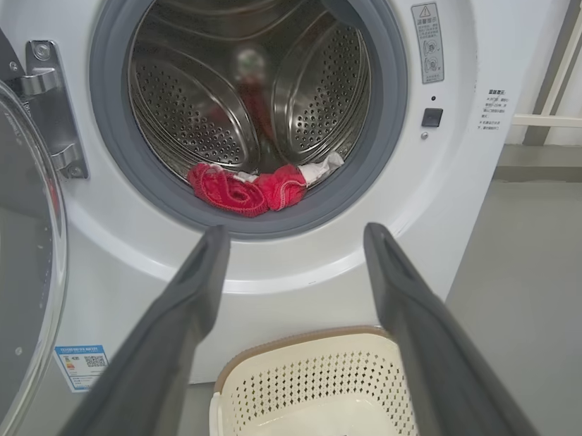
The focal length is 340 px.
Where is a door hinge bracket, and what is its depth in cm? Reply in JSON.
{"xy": [39, 86], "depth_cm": 30.4}
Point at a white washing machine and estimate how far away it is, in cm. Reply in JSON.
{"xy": [366, 30], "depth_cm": 35.1}
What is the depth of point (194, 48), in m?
0.66
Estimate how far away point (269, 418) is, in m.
0.54
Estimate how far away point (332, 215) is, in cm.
45.1
